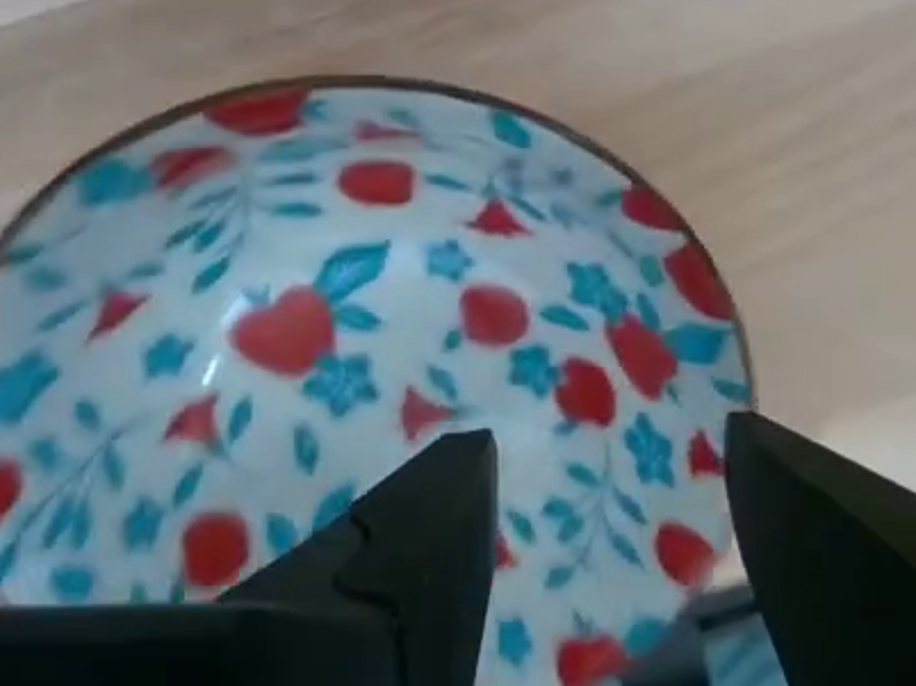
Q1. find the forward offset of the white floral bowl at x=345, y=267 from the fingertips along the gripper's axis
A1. Around 1.8 in forward.

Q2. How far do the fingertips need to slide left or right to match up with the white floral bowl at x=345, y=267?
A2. It's 1.9 in to the left.

